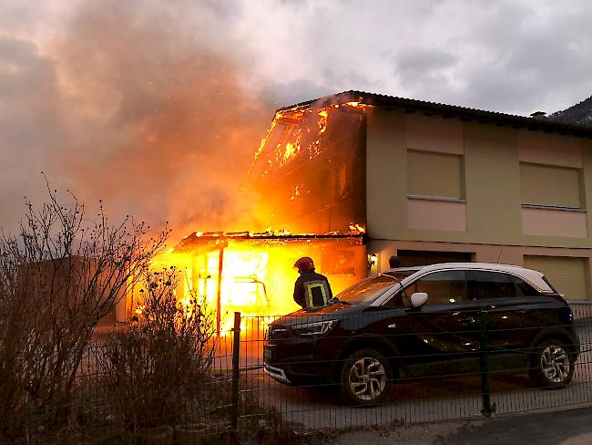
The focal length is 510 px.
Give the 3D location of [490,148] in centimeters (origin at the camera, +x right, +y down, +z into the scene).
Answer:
(538, -205, 1408)

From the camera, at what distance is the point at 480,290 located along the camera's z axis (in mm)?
6863

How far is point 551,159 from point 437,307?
10.5 meters

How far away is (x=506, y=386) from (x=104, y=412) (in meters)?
5.15

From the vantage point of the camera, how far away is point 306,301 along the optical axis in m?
7.76

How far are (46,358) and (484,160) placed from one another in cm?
1239

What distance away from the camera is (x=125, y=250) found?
16.6 feet

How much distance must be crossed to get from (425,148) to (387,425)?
949 centimetres

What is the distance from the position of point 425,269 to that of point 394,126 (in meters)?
7.03

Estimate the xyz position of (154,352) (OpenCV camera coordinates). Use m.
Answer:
(-1.26, 1.15, 4.52)

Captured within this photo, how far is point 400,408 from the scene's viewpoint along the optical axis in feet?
18.5

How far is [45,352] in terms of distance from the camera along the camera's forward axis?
4.30 metres

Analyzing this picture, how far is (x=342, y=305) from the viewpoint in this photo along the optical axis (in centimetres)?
650

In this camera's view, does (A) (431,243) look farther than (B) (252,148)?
No

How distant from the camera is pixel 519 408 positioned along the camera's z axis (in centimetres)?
576

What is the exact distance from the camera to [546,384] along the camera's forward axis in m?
6.51

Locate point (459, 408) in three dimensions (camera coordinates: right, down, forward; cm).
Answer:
(181, 206, 562)

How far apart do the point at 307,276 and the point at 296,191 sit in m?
9.31

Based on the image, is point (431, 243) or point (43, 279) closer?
point (43, 279)

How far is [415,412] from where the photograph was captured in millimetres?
5492

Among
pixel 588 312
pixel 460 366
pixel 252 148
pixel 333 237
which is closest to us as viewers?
pixel 460 366

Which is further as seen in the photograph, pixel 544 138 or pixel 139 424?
pixel 544 138

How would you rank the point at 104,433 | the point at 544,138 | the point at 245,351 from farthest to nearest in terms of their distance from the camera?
1. the point at 544,138
2. the point at 245,351
3. the point at 104,433
